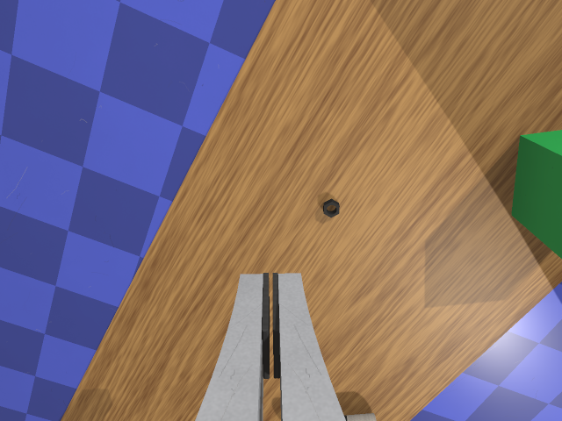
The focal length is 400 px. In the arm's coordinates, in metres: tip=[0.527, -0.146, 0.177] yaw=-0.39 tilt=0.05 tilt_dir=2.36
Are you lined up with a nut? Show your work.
Nut: pixel (334, 211)
Spot straight below the gripper: (281, 157)
Offset right in the picture ≈ 0.034 m
Offset up in the picture ≈ -0.035 m
Picture right, in the arm's axes = (cos(yaw), sin(yaw)) = (cos(-0.39), sin(-0.39)) = (0.925, -0.380)
Picture up, in the arm's axes = (-sin(yaw), cos(yaw)) = (0.380, 0.925)
Move = offset right × picture right + offset up × picture up = 0.034 × (0.925, -0.380) + (-0.035) × (0.380, 0.925) = (0.018, -0.045) m
Goal = tip + move = (0.527, -0.146) + (0.018, -0.045) = (0.545, -0.191) m
Distance to move = √(0.018² + (-0.045)²) = 0.048 m
Lined up (within 0.02 m)? 0.048 ≥ 0.02, so no
